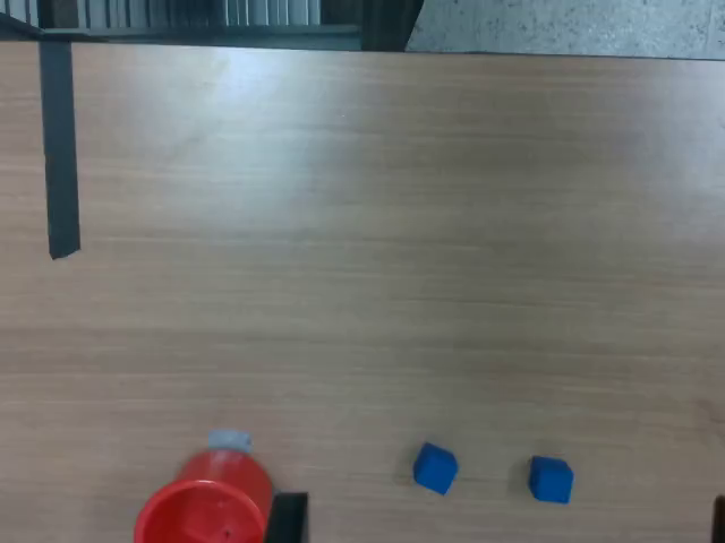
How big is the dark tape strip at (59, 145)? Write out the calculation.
Actual size ~ 15.4 cm
Opposite edges: (54, 42), (65, 256)
Apparent size = sqrt((65 - 54)**2 + (256 - 42)**2) = 214 px
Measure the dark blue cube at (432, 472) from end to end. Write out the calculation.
Actual size ~ 3.2 cm
Opposite edges: (426, 487), (444, 449)
Apparent size = sqrt((444 - 426)**2 + (487 - 449)**2) = 42 px
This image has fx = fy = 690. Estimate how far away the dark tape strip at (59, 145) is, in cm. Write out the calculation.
Depth = focal length * actual size / apparent size = 690 * 15.4 / 214 = 49.7 cm
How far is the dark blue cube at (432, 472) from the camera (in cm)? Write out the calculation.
Depth = focal length * actual size / apparent size = 690 * 3.2 / 42 = 52.6 cm
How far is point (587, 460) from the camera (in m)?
0.552
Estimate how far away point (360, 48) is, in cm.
103.7
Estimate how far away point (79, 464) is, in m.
0.550
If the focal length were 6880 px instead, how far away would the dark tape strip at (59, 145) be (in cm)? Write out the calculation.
Depth = focal length * actual size / apparent size = 6880 * 15.4 / 214 = 495.1 cm
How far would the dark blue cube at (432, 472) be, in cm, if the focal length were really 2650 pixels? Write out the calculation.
Depth = focal length * actual size / apparent size = 2650 * 3.2 / 42 = 201.9 cm
